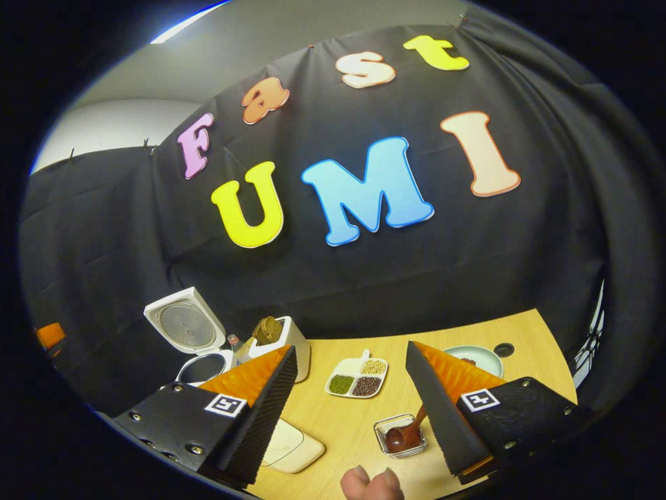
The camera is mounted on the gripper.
Query: What's the distance to point (302, 317) from the camera position, in metres? Round it. Tell me briefly.
Result: Roughly 0.80 m from the viewpoint.
Query: What's the distance to point (488, 330) from the camera position, in metres? Round it. Tell me briefly.
Result: Roughly 0.47 m from the viewpoint.
Query: What's the distance to point (482, 400) from the camera position, in metres? Round it. Tell me briefly.
Result: Roughly 0.05 m from the viewpoint.
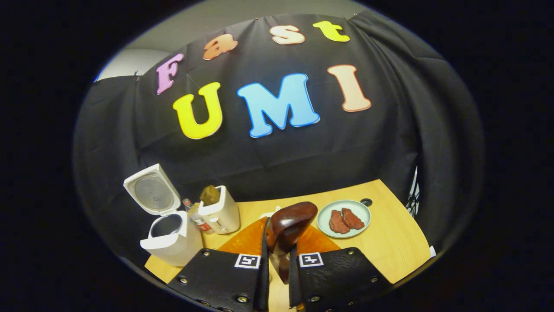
Query: What's the distance to point (243, 199) from the camera position, in metres? Round it. Tell me briefly.
Result: Roughly 0.77 m from the viewpoint.
Query: What's the distance to point (278, 65) from the camera position, in metres? Round it. Tell me briefly.
Result: Roughly 0.53 m from the viewpoint.
Query: What's the distance to point (359, 146) from the camera position, in metres? Round it. Tell me briefly.
Result: Roughly 0.62 m from the viewpoint.
